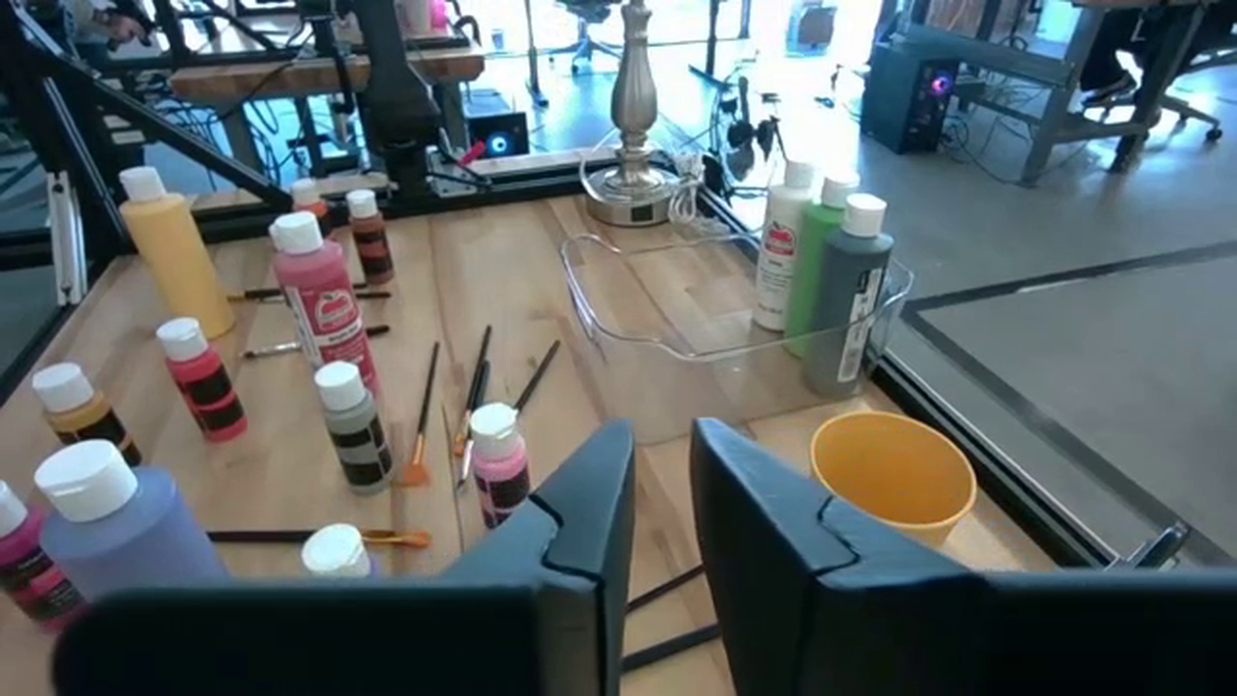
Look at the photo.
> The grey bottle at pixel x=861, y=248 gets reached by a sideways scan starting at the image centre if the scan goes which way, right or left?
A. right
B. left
A.
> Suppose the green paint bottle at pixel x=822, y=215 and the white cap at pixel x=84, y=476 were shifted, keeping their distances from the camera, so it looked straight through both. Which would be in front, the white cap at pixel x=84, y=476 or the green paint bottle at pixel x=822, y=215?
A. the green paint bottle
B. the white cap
B.
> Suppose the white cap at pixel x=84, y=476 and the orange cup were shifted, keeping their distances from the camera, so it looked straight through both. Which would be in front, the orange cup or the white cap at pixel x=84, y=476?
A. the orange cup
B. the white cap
B.
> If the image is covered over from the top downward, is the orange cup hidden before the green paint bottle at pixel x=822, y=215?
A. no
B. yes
A.
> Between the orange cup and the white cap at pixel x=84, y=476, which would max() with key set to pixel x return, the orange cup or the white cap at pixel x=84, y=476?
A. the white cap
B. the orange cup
B.
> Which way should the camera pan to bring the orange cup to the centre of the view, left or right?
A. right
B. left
A.
